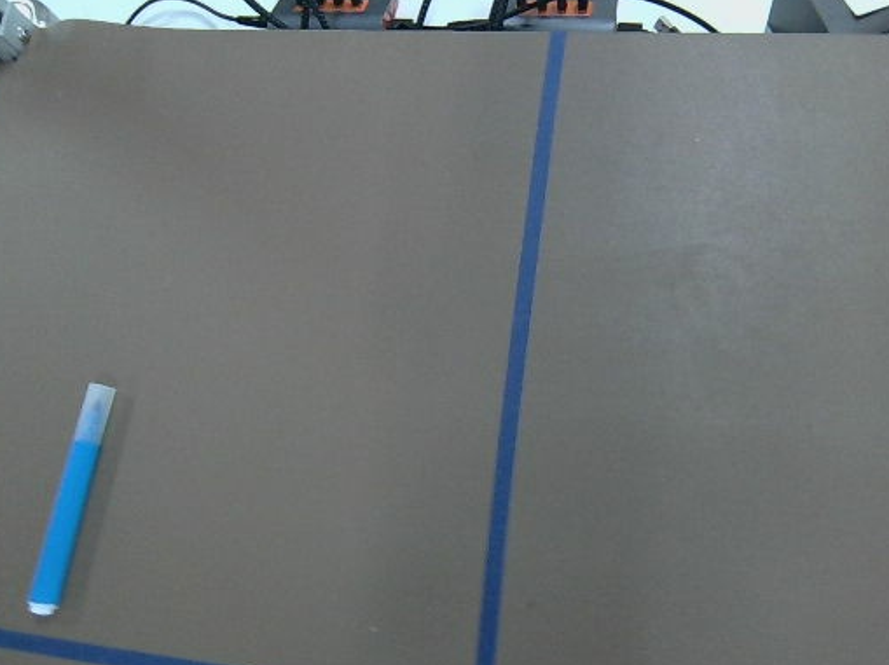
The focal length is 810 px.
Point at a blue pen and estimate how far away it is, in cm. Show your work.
Pixel: (74, 487)
Edges: (40, 615), (102, 384)
Size in the image = sqrt((102 - 40)^2 + (615 - 384)^2) = 239 px
True size ≈ 13.5 cm
Depth = focal length * true size / size in the image = 810 * 13.5 / 239 = 45.8 cm
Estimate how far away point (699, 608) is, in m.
0.406
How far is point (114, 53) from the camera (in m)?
0.551
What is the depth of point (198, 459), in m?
0.470
